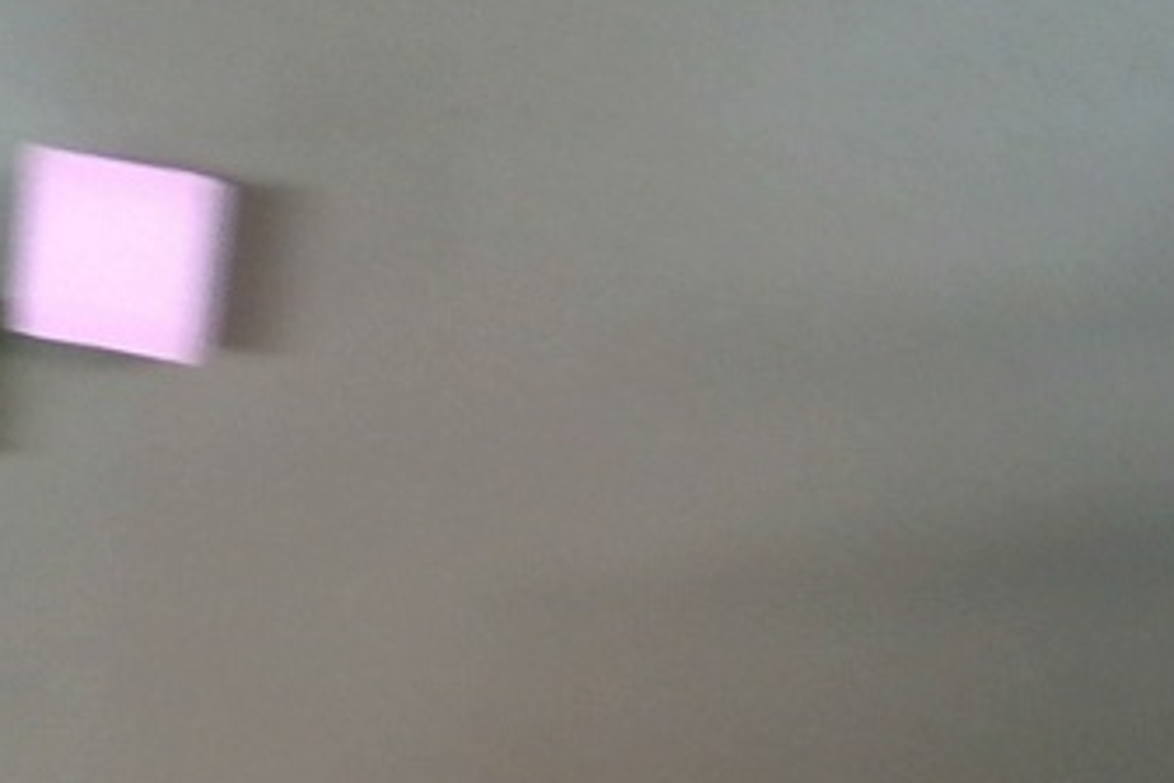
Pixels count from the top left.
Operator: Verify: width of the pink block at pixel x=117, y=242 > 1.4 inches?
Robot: Yes
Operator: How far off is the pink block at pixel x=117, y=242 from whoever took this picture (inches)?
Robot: Depth: 18.0 inches.
